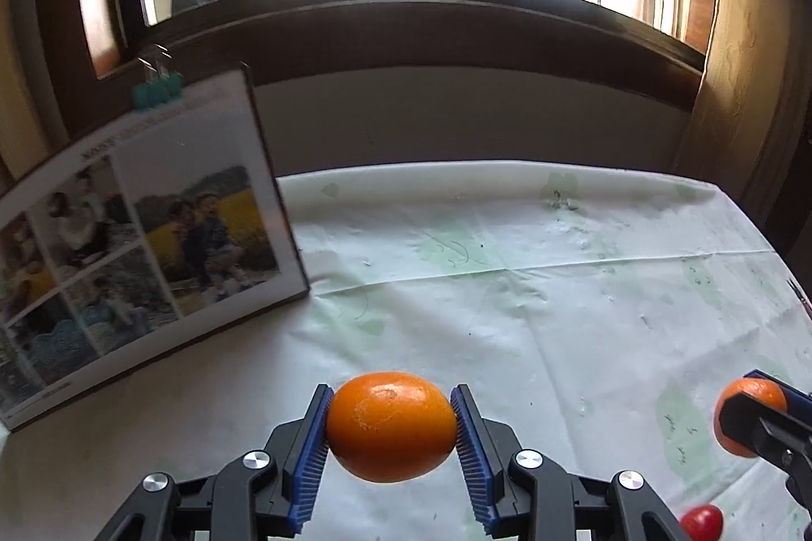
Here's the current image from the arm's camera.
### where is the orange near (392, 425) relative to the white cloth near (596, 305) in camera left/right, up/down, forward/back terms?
left: 13.6 cm, down: 3.4 cm and back: 10.7 cm

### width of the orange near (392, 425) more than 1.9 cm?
yep

